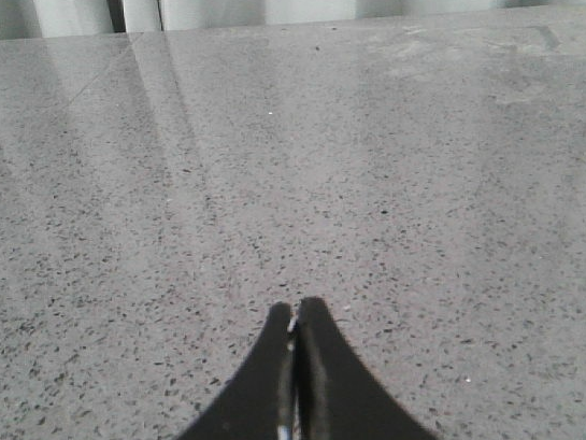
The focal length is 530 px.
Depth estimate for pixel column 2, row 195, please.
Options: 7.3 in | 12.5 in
12.5 in
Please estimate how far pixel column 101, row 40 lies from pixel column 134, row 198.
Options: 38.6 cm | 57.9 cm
38.6 cm
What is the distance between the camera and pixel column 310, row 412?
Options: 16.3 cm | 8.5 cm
8.5 cm
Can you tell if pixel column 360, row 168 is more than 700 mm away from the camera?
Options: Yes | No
No
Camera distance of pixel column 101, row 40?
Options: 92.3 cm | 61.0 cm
61.0 cm
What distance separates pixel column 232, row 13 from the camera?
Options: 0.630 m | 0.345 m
0.630 m
